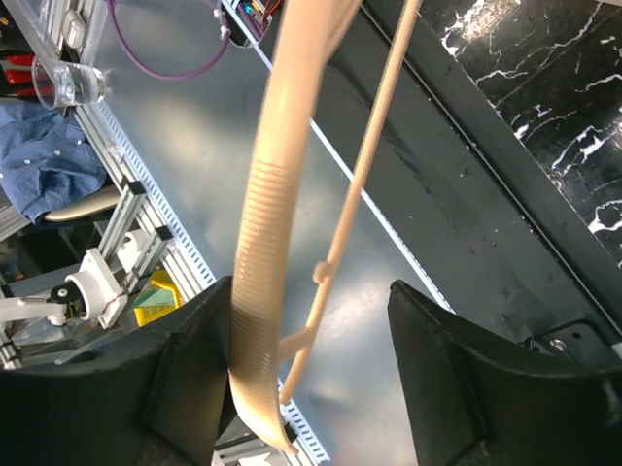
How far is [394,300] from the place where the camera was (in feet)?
0.456

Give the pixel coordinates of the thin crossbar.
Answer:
(358,181)

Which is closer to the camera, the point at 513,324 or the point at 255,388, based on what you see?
the point at 255,388

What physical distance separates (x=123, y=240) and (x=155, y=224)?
114mm

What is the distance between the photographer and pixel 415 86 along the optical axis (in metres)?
0.387

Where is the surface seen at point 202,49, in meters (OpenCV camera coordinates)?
(-0.162, -0.271, 0.547)

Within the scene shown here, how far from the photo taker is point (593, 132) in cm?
31.4

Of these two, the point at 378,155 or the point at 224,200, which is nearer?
the point at 378,155

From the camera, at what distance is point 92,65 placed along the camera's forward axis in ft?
2.383

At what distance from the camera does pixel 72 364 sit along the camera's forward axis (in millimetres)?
68

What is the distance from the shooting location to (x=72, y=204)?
1.196m

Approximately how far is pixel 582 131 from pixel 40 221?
4.578 feet

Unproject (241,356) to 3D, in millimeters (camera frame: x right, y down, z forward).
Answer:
(-24, 40, 127)

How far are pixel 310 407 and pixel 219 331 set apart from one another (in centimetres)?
55.2

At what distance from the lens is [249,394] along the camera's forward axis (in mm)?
131

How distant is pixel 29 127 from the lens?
3.795 feet

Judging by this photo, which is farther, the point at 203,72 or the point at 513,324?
the point at 203,72

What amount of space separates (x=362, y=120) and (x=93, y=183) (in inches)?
40.83
